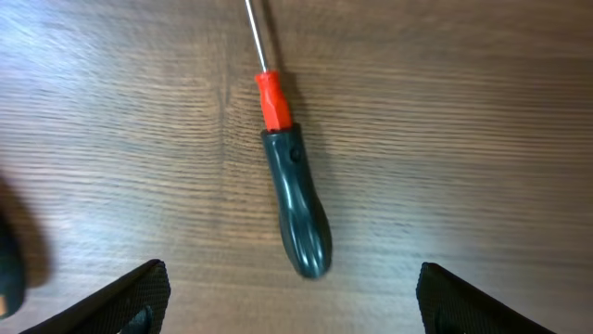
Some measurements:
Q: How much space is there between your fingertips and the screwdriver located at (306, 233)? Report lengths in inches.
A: 1.6 inches
